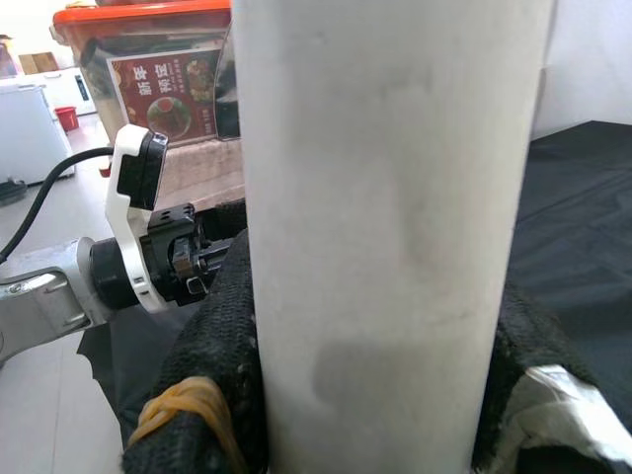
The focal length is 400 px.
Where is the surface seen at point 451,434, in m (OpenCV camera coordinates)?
(0.021, 0.031, 0.060)

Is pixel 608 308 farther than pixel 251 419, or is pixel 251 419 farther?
pixel 608 308

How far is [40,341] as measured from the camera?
0.234 m

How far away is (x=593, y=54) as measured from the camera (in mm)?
684

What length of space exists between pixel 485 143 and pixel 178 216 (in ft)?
0.695

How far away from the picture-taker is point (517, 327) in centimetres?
6.3

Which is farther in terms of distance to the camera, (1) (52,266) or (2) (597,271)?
(2) (597,271)

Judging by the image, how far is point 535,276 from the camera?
0.317m

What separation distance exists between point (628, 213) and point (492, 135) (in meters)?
0.427

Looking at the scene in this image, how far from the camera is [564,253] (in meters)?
0.338

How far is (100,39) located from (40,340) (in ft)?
1.114

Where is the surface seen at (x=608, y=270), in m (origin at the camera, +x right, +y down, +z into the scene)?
(0.231, 0.029, 0.315)

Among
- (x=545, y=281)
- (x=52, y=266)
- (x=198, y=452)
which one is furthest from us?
(x=545, y=281)

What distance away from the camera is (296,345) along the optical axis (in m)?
0.056

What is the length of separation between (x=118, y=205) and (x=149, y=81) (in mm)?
312

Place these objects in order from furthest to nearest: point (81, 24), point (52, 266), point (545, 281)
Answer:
1. point (81, 24)
2. point (545, 281)
3. point (52, 266)

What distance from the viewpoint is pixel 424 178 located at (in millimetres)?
55

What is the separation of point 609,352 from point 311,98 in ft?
0.941

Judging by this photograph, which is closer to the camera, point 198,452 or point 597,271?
point 198,452

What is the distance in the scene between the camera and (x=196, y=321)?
0.066 m

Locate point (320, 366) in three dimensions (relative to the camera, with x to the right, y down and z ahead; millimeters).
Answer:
(1, 19, 56)

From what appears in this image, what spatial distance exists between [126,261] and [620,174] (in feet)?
1.721

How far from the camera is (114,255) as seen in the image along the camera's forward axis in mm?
234
